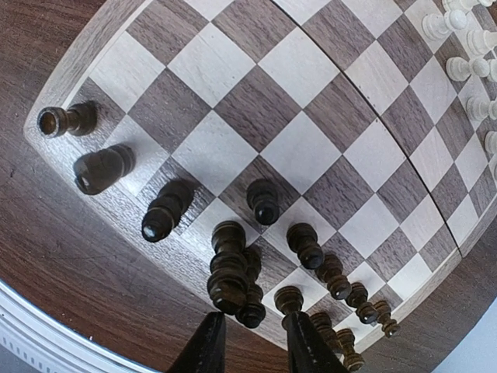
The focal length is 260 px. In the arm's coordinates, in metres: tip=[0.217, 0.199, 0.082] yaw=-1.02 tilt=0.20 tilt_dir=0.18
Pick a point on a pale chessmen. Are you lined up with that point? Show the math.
Pale chessmen: pixel (439, 26)
Going straight down, the gripper lands at: (256, 320)
Gap right in the picture ≈ 0.108 m
Gap up in the picture ≈ 0.134 m
Picture right, in the arm's axes = (cos(yaw), sin(yaw)) = (cos(-1.02), sin(-1.02)) = (0.523, -0.852)
Picture up, in the arm's axes = (-sin(yaw), cos(yaw)) = (0.852, 0.523)
Move = gap right × picture right + gap up × picture up = 0.108 × (0.523, -0.852) + 0.134 × (0.852, 0.523) = (0.171, -0.022) m
Goal = tip + move = (0.217, 0.199) + (0.171, -0.022) = (0.388, 0.177) m
Length of the move = √(0.171² + (-0.022)²) = 0.172 m
Lined up (within 0.02 m)? 0.172 ≥ 0.02, so no
